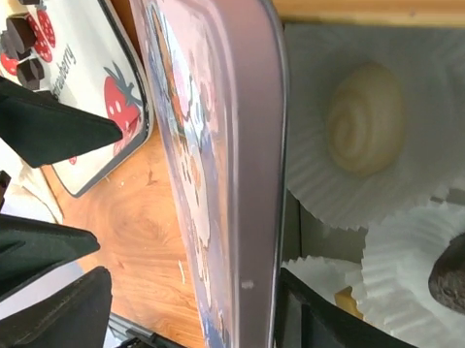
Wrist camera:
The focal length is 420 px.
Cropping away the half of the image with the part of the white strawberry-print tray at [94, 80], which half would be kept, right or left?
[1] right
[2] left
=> 1
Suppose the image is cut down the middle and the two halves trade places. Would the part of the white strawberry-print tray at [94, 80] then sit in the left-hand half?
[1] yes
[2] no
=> 2
